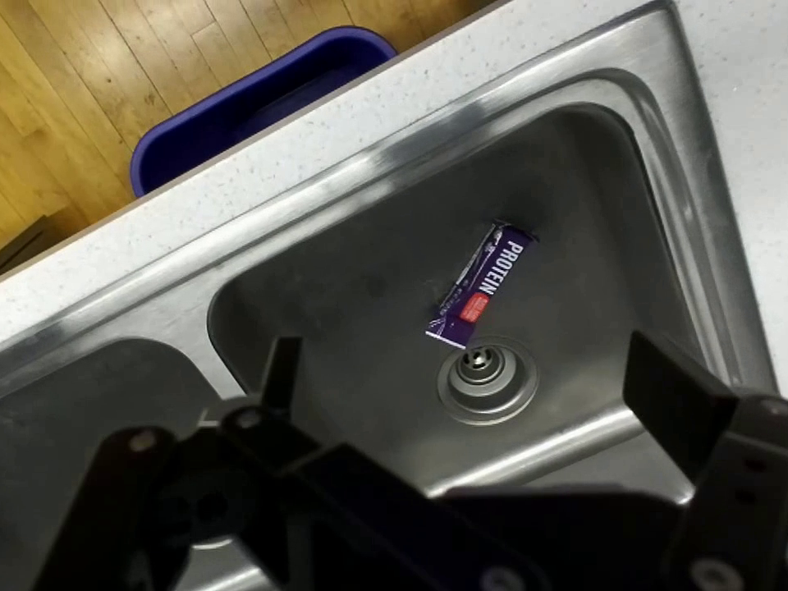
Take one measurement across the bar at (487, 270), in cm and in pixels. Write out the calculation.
Real size ≈ 13.5 cm
Edges: (442, 340), (516, 228)
Apparent size = √((516 - 442)² + (340 - 228)²) = 134 px
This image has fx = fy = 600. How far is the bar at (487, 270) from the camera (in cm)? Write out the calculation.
Distance from the camera = focal length × real size / apparent size = 600 × 13.5 / 134 = 60.4 cm
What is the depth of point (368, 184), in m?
0.430
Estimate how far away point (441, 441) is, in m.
0.704
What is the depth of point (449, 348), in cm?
64.8
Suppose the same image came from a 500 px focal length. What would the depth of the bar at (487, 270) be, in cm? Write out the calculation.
Distance from the camera = focal length × real size / apparent size = 500 × 13.5 / 134 = 50.4 cm
